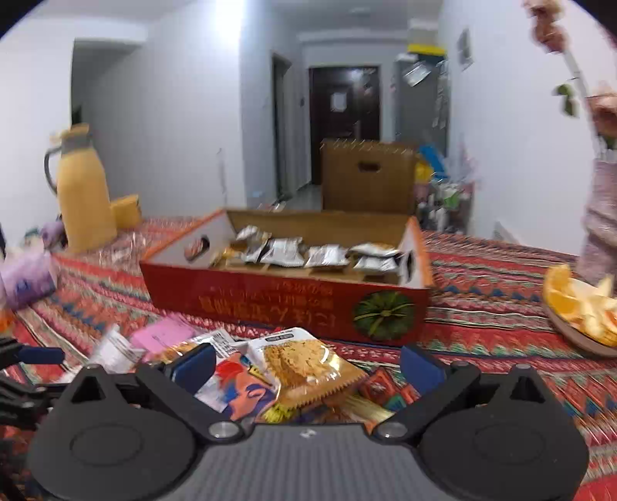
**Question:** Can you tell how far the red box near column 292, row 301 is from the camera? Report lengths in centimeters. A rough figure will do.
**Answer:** 27 cm.

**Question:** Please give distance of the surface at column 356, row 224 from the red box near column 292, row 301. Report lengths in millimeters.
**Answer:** 227 mm.

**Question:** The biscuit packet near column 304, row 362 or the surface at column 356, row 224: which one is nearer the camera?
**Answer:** The biscuit packet near column 304, row 362.

